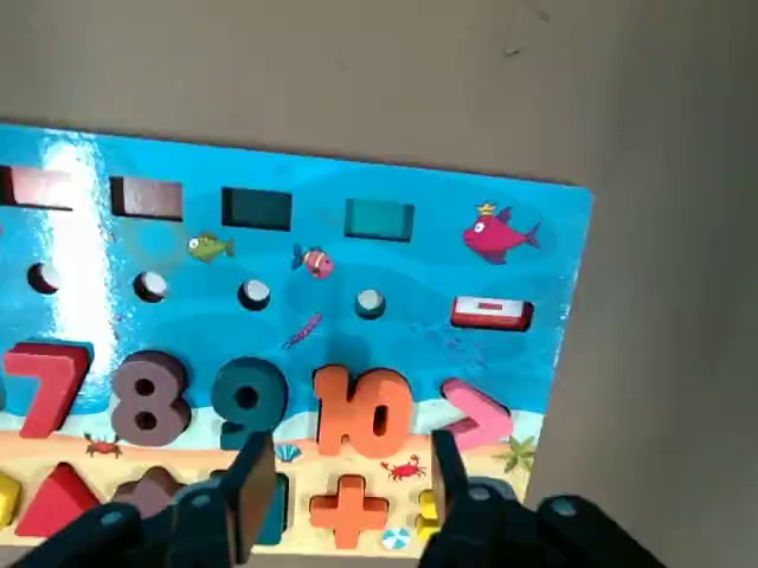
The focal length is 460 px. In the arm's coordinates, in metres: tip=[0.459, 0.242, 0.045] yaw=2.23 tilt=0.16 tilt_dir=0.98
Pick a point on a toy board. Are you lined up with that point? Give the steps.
Toy board: pixel (201, 296)
Going straight down, the gripper lands at: (355, 397)
Gap right in the picture ≈ -0.059 m
Gap up in the picture ≈ 0.043 m
Picture right, in the arm's axes = (cos(yaw), sin(yaw)) = (cos(2.23), sin(2.23)) = (-0.612, 0.790)
Picture up, in the arm's axes = (-sin(yaw), cos(yaw)) = (-0.790, -0.612)
Move = gap right * picture right + gap up * picture up = -0.059 * (-0.612, 0.790) + 0.043 * (-0.790, -0.612) = (0.002, -0.073) m
Goal = tip + move = (0.459, 0.242) + (0.002, -0.073) = (0.461, 0.169) m
Length of the move = sqrt(0.002^2 + (-0.073)^2) = 0.073 m
Lined up (within 0.02 m)? 0.073 >= 0.02, so no
